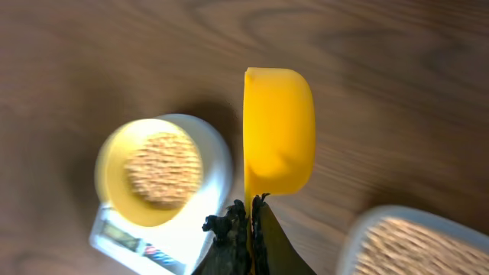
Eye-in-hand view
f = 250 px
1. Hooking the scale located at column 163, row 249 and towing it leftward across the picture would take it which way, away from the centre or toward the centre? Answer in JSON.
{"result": "away from the centre"}
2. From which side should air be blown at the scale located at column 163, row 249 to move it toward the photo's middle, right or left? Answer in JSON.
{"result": "left"}
